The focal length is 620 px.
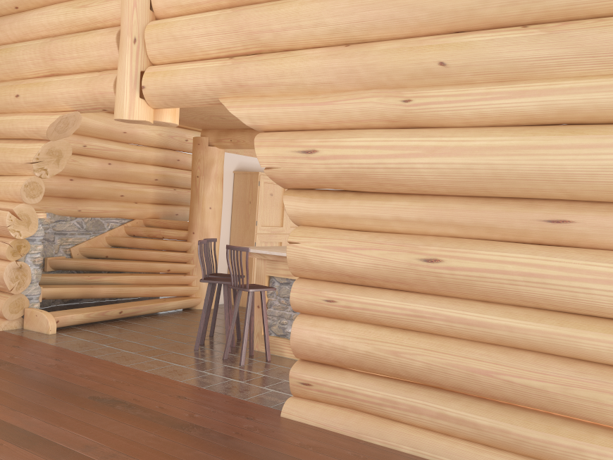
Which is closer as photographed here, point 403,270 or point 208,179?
point 403,270

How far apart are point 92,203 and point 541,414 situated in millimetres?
8144

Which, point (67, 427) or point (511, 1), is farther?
point (67, 427)

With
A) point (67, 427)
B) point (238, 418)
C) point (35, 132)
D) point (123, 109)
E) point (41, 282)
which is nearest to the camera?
point (67, 427)

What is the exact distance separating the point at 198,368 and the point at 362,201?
2857 mm

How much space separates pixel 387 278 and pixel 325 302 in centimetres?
61

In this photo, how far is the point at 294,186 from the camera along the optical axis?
5.50m

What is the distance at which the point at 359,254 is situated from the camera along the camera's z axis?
4.99m

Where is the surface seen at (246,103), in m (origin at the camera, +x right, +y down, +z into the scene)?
(-0.55, -1.17, 5.78)

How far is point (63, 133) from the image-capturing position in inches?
302

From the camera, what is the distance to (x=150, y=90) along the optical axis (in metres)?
6.47

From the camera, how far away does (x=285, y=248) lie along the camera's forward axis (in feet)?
27.2

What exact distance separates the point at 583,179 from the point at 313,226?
2.29 meters

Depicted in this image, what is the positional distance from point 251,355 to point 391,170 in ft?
11.6

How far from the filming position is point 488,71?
4479 mm

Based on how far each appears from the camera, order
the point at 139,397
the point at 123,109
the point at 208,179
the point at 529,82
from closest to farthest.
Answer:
the point at 529,82 < the point at 139,397 < the point at 123,109 < the point at 208,179

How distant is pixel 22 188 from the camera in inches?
310

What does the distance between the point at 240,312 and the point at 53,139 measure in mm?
4276

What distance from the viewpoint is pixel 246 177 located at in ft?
36.5

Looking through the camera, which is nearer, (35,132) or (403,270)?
(403,270)

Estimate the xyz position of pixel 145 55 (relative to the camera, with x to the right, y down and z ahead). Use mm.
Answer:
(-1688, -1833, 6587)

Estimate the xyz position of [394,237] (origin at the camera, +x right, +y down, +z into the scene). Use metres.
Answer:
(0.69, 0.06, 4.92)

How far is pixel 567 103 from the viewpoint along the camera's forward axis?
13.7ft
